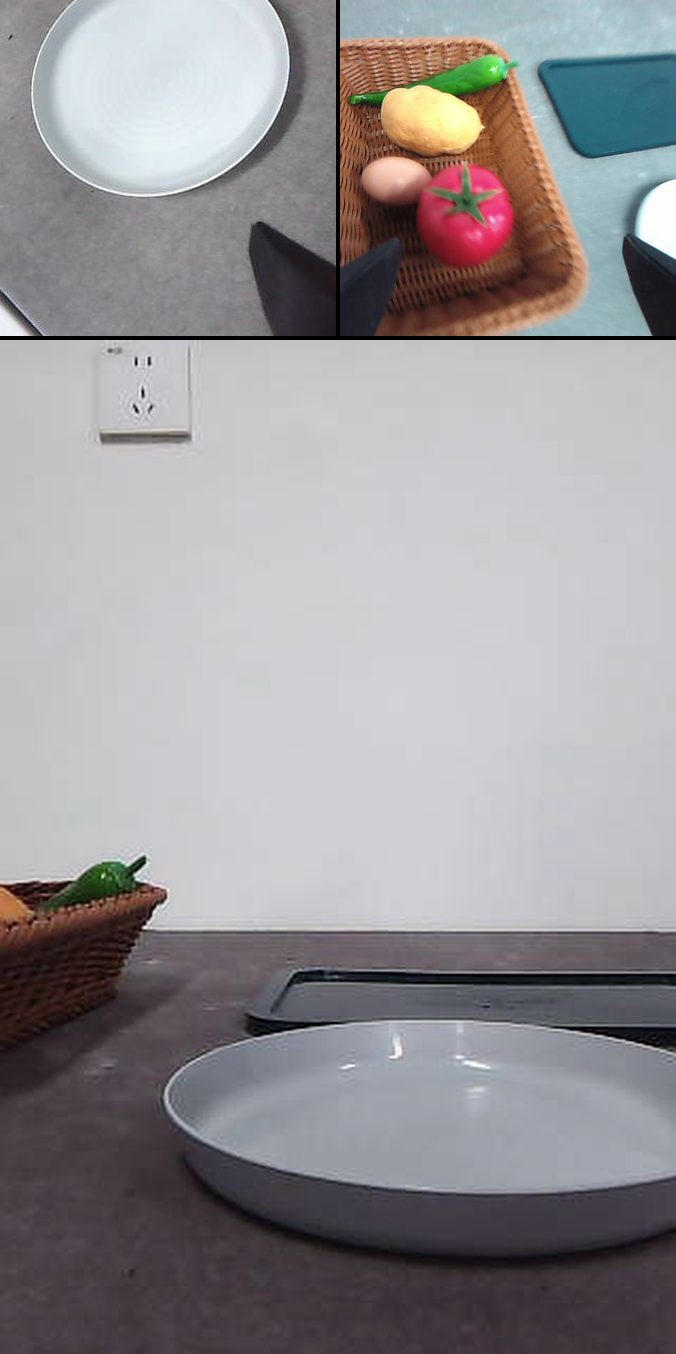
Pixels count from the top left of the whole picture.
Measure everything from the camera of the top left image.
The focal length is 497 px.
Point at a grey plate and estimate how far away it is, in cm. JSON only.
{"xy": [162, 76], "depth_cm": 36.5}
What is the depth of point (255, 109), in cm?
33.2
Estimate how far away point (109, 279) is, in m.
0.328
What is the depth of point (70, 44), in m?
0.397
